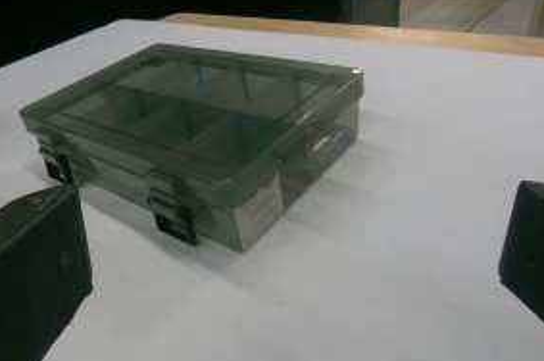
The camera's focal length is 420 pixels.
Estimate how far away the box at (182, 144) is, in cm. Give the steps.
Actual size ≈ 20.5 cm
Endpoints: (26, 124), (329, 163)
Apparent size = sqrt((329 - 26)^2 + (163 - 124)^2) = 305 px
Depth = focal length * actual size / apparent size = 420 * 20.5 / 305 = 28.2 cm
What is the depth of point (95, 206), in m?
0.266
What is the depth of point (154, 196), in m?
0.213
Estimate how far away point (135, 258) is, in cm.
22.3
